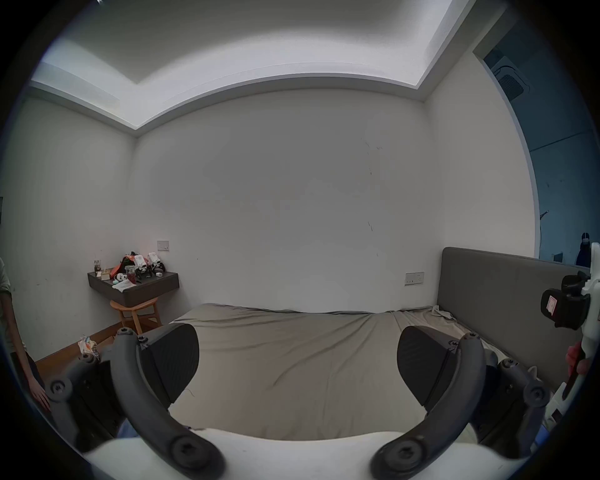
From where the picture was taken, point (x=175, y=108) is about 1.14 m away.
From the viewpoint of this photo, point (x=393, y=105) is 1.10 m away.
Out of point (x=305, y=346) and point (x=172, y=258), the one further from the camera is point (x=172, y=258).
The estimated distance from point (x=226, y=256) to point (x=305, y=346) is 0.87 m.
From where the picture was taken, point (x=226, y=256) is about 1.29 m away.
